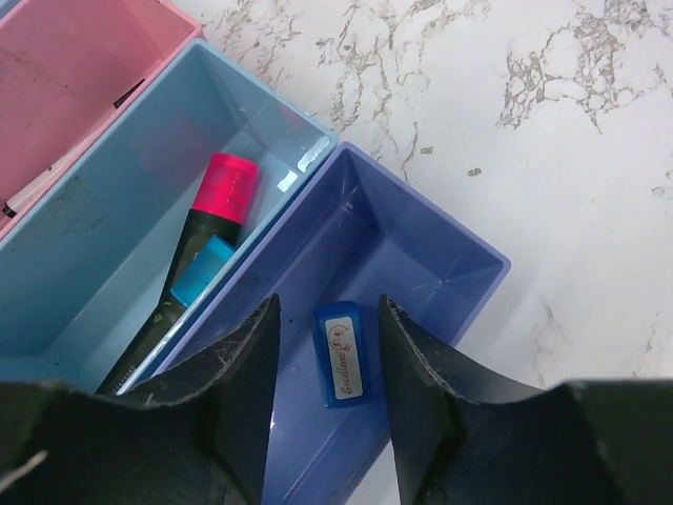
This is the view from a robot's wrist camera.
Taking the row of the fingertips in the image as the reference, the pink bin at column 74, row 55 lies above it.
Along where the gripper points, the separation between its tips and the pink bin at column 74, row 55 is 12.5 centimeters.
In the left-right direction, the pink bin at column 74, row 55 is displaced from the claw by 12.6 centimeters left.
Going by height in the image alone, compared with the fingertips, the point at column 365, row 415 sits lower.
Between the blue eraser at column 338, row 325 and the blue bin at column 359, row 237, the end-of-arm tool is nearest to the blue eraser.
